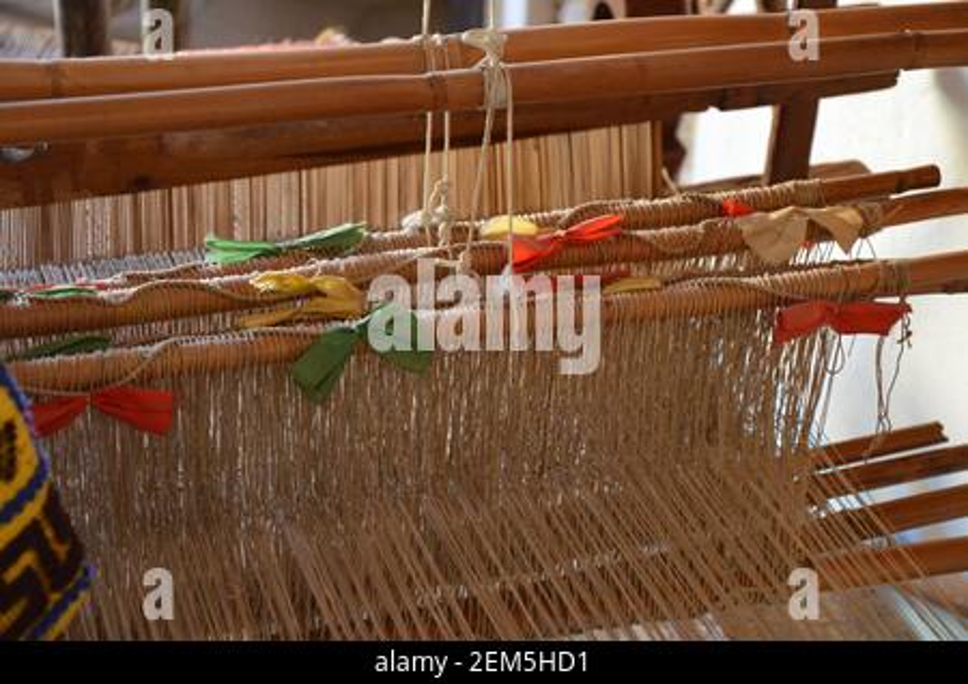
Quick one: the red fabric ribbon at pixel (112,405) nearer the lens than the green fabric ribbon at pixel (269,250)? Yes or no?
yes
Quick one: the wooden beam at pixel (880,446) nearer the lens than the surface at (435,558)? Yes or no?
no
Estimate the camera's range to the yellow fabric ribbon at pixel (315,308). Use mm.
1477 millimetres
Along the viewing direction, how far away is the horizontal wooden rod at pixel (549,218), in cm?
168.5 centimetres
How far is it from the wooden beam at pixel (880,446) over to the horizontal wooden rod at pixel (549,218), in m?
0.347 metres
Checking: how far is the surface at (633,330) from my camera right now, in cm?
152.8 centimetres
